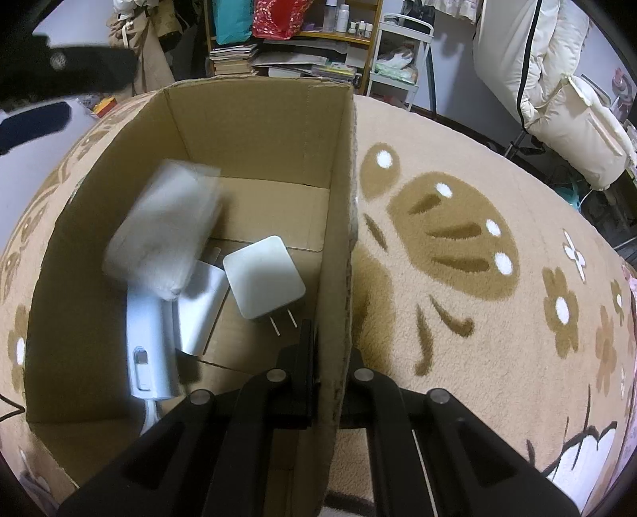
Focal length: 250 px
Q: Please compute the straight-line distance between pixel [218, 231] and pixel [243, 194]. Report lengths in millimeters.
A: 44 millimeters
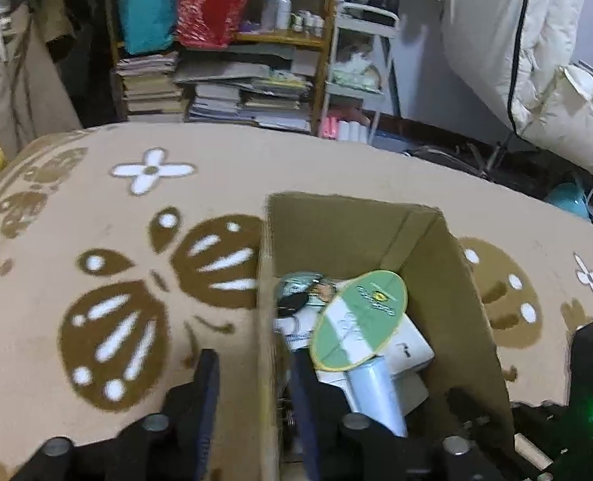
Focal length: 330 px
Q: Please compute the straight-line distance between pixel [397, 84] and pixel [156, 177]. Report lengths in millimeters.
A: 1230 millimeters
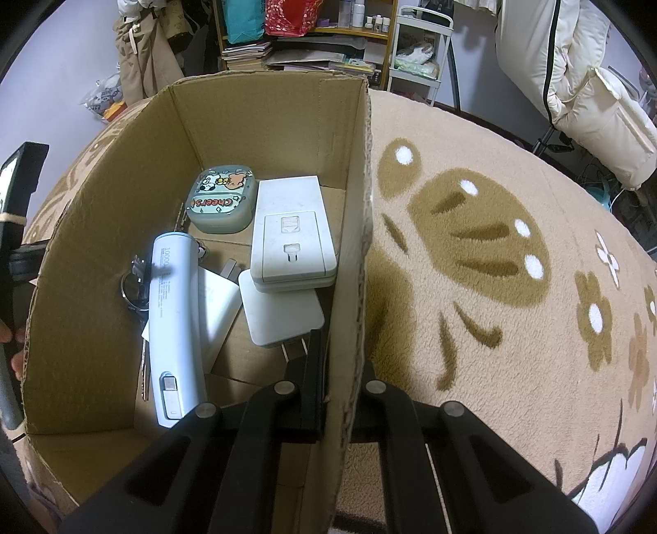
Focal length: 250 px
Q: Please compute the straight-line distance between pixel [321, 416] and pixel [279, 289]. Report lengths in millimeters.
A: 87 millimeters
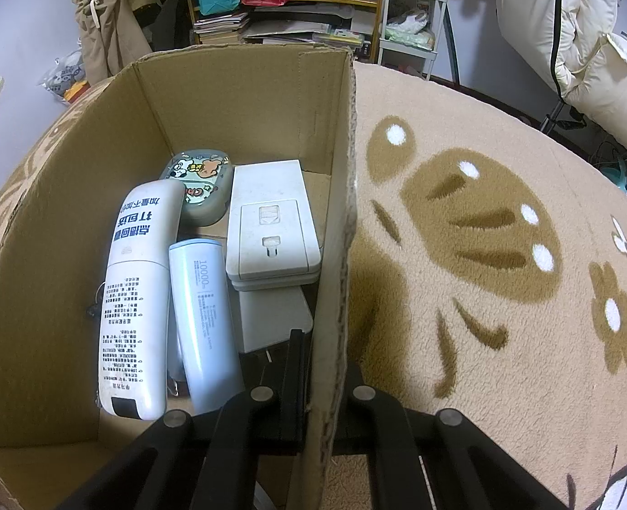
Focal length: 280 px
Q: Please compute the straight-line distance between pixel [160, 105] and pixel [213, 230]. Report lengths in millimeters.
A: 104 millimeters
